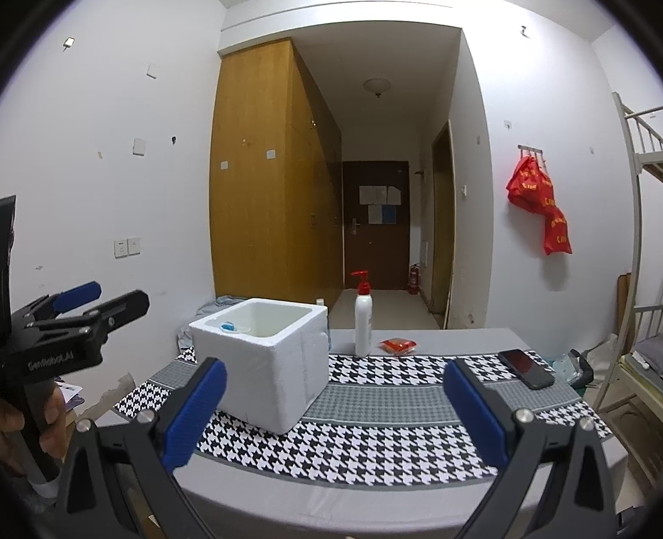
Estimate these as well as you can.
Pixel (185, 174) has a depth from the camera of 5 feet.
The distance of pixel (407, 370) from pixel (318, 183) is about 7 feet.
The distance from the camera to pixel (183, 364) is 2 feet.
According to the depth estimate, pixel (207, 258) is 6 feet from the camera.
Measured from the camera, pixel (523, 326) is 4 feet away.
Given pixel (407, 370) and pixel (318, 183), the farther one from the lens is pixel (318, 183).
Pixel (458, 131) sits 6 feet from the camera.
